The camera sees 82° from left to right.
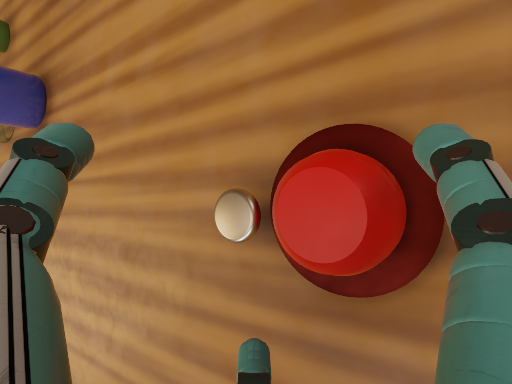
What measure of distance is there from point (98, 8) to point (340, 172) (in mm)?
412

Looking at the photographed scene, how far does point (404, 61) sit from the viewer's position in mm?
180

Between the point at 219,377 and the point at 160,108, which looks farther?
the point at 160,108

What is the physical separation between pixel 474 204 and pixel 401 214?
8.4 centimetres

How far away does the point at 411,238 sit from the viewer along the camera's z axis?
16.6cm

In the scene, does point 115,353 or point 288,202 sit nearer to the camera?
point 288,202

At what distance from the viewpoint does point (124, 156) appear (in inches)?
14.02

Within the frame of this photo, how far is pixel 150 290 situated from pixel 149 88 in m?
0.224

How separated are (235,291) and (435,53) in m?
0.224

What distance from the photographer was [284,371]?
0.231 m

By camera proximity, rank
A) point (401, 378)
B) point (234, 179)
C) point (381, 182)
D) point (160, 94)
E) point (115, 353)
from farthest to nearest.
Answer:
point (115, 353)
point (160, 94)
point (234, 179)
point (401, 378)
point (381, 182)

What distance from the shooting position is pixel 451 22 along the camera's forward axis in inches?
6.53

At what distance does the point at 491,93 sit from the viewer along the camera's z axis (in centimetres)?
15.6

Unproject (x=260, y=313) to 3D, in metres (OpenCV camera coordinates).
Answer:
(0.004, 0.100, 0.244)

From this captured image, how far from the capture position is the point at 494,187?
0.254 feet

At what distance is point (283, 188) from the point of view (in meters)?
0.172

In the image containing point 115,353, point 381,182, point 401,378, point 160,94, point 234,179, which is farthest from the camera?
point 115,353

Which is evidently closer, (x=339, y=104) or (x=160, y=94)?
(x=339, y=104)

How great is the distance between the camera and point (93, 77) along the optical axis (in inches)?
15.61

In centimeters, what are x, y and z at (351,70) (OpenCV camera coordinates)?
(6.4, -8.1, 19.8)

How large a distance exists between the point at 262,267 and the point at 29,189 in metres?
0.187

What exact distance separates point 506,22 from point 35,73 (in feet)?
2.082

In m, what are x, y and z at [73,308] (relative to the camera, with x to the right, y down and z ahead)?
(-0.271, 0.173, 0.439)
